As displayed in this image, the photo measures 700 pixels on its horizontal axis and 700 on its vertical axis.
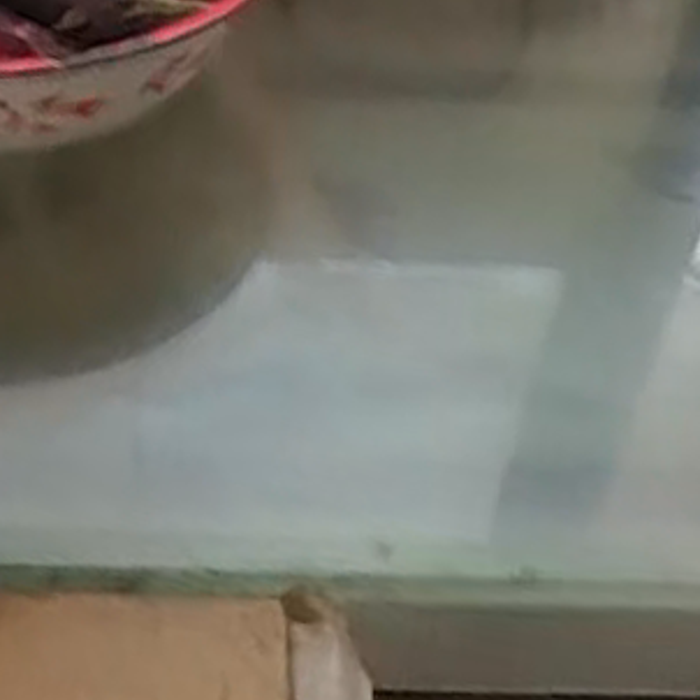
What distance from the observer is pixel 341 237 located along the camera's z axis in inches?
35.56

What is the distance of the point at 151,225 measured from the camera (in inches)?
32.15

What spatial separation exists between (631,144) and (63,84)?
19.15 inches

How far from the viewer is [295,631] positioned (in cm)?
63.8

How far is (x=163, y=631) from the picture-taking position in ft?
2.026

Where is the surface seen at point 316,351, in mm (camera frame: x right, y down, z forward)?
(-18, 0, 749)

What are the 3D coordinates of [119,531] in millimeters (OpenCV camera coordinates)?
(-110, 87, 700)

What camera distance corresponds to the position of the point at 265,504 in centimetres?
71.1

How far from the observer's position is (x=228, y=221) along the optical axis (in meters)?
0.847

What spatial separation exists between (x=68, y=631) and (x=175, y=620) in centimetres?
4.5

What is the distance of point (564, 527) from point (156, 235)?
0.917 feet

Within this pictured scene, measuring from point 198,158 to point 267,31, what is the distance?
0.446ft

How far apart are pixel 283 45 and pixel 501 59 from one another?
165mm

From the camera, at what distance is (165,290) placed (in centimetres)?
80.4

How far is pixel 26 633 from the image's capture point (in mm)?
612

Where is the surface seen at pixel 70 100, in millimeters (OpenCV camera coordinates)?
(-118, -106, 613)

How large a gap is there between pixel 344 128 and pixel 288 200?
2.95 inches

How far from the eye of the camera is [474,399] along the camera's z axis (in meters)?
0.777
